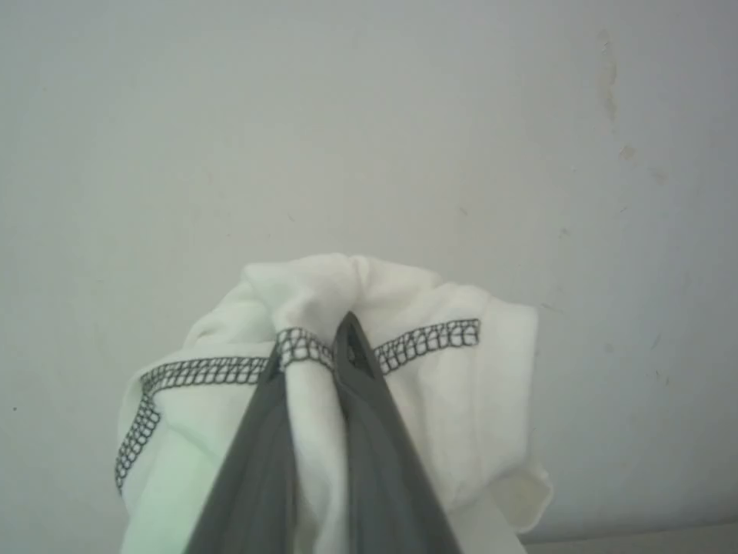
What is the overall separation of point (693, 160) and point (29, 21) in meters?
0.644

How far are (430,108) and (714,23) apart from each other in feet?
0.817

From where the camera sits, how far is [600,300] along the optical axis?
458 mm

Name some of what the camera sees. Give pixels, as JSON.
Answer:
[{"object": "zigzag stitching", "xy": [428, 336]}]

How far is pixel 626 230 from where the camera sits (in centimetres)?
43.1

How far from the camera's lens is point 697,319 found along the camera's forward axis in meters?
0.465

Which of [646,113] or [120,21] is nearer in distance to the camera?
[120,21]

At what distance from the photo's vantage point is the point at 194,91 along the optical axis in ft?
1.252

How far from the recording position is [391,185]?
0.415 meters

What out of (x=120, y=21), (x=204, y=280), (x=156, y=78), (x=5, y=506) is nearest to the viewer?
(x=120, y=21)

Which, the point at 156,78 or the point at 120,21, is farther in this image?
the point at 156,78

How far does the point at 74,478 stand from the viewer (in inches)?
22.46

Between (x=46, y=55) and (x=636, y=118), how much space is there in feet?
1.965

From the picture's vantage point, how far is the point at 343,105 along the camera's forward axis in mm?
390

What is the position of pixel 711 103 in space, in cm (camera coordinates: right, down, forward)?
(34.5, -17.5, 39.0)

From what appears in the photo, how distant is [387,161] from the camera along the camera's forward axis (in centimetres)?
40.7

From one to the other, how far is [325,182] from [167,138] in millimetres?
183

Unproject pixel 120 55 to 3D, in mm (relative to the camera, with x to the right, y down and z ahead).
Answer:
(-262, -235, 366)
